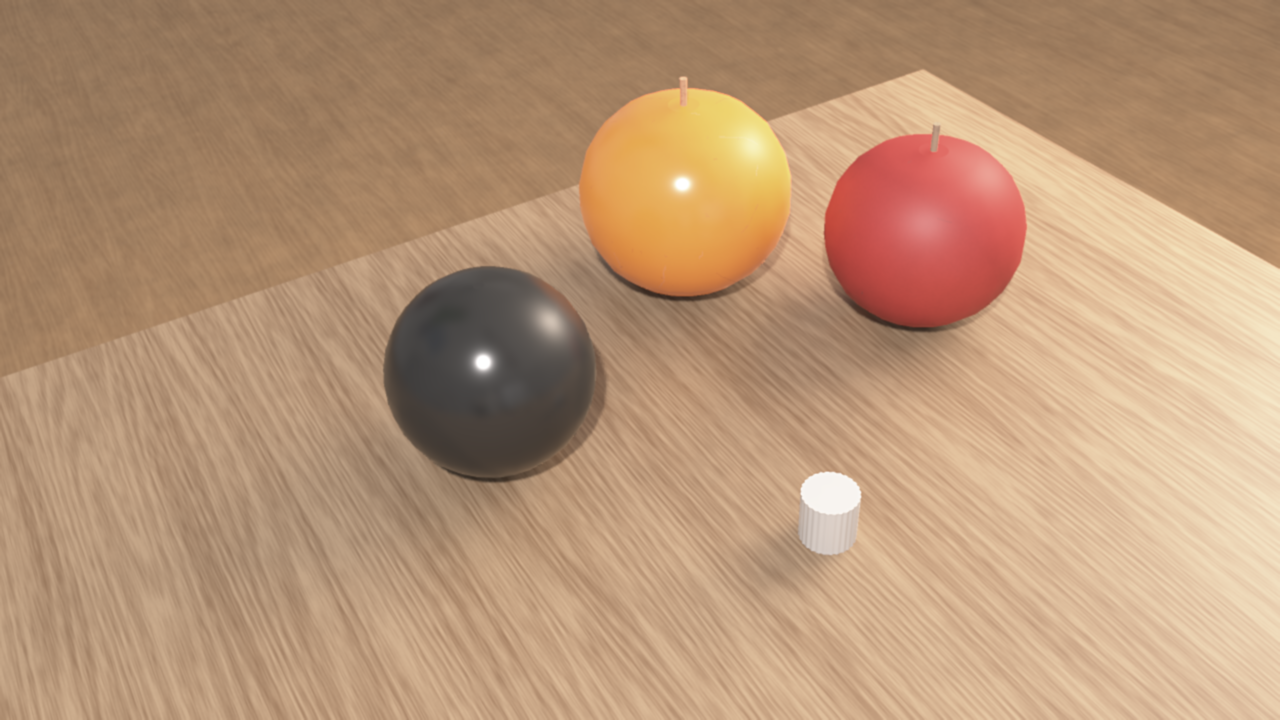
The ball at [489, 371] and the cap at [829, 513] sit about 11 cm from each other.
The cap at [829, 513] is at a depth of 37 cm.
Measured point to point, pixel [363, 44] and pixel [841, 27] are 85 cm apart.
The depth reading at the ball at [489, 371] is 36 cm.
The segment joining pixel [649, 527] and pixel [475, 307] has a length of 9 cm.
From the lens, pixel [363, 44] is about 224 cm away.
